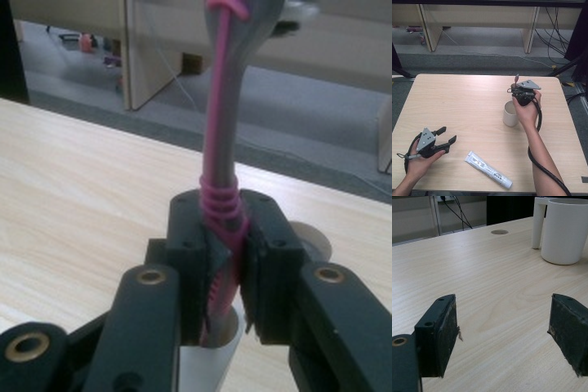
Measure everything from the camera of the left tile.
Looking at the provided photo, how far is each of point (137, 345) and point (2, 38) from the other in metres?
1.347

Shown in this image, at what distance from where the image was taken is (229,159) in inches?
3.10

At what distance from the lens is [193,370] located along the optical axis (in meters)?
0.086

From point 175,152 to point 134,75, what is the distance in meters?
1.319

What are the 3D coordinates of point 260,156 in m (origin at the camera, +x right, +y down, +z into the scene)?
(0.266, -0.166, 1.481)

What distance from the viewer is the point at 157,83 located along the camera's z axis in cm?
176.4

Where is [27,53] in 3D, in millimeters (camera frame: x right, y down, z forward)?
(-1045, -884, 2157)

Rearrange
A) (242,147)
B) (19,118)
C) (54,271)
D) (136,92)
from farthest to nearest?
(136,92), (242,147), (19,118), (54,271)

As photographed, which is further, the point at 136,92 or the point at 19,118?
the point at 136,92

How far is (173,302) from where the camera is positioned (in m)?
0.062

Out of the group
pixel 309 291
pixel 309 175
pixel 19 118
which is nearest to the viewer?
pixel 309 291

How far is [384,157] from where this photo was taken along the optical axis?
141.9 centimetres

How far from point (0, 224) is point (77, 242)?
6.4 centimetres

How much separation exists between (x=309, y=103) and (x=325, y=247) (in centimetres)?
174.7

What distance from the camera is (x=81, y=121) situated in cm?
39.2

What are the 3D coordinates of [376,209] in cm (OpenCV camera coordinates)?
(15.8, 1.2, 31.4)

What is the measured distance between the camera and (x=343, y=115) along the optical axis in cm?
179.7

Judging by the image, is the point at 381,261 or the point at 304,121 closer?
the point at 381,261

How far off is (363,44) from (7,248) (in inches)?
50.44

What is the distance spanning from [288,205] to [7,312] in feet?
0.747

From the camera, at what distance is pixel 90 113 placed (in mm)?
1644

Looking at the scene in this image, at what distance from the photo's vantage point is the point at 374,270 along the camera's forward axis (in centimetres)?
26.1

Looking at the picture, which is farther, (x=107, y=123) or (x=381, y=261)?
(x=107, y=123)
